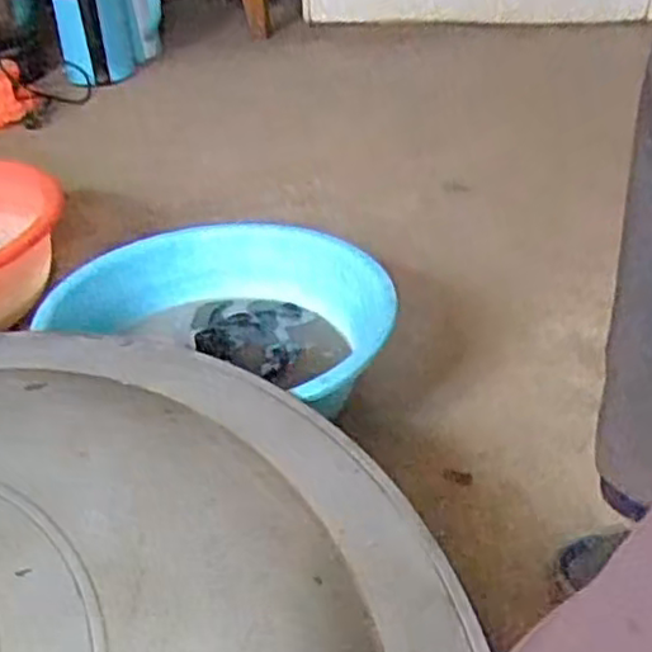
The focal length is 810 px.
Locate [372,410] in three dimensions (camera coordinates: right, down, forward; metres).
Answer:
(0.046, 0.087, 0.825)

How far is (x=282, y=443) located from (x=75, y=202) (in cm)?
73.3

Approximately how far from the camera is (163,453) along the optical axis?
563 millimetres

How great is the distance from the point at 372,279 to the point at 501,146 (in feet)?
1.980

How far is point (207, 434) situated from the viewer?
0.608 metres

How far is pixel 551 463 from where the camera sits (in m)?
0.773

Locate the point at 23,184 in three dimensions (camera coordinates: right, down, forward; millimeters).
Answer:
(-414, -191, 1108)

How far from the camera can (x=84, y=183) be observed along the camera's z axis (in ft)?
5.643

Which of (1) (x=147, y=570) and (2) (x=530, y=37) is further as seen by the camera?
(2) (x=530, y=37)

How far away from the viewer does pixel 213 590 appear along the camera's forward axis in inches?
18.55

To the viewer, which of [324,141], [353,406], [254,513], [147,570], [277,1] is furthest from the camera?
[277,1]

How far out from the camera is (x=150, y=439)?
58.1 centimetres

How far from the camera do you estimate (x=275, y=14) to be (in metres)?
2.388

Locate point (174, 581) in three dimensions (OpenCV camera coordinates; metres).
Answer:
(-0.092, 0.155, 0.471)

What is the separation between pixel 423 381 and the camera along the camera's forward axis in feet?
2.880

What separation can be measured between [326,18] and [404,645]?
76.77 inches

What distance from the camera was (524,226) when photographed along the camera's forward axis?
4.014 feet

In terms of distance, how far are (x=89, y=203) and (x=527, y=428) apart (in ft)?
2.417

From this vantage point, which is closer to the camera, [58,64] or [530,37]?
[58,64]

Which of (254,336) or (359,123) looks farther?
(359,123)

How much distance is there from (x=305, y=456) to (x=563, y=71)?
1406 mm

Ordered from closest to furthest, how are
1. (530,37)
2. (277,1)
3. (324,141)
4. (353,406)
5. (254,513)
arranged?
(254,513) < (353,406) < (324,141) < (530,37) < (277,1)

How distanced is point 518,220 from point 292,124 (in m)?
0.644
